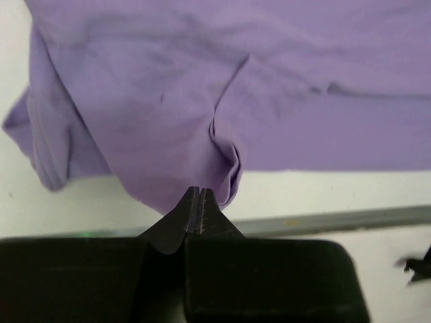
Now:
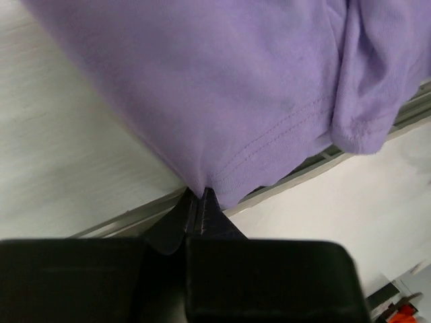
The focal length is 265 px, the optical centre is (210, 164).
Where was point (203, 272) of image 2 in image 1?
on the gripper
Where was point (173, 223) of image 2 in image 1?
on the gripper
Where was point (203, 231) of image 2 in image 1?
on the gripper
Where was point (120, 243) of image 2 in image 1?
on the gripper
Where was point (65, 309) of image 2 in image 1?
on the gripper
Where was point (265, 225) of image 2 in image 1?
hidden
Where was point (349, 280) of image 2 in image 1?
on the gripper
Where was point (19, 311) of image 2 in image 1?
on the gripper
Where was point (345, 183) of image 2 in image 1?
hidden
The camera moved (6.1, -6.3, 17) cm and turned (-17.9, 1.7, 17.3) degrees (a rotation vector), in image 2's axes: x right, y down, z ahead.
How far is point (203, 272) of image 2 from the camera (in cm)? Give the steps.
Same point in image 1: it moves with the camera, so can't triangulate
Depth by eye ≈ 3.2 cm
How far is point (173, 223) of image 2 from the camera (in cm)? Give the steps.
Same point in image 1: it moves with the camera, so can't triangulate
Depth by eye ≈ 9.3 cm
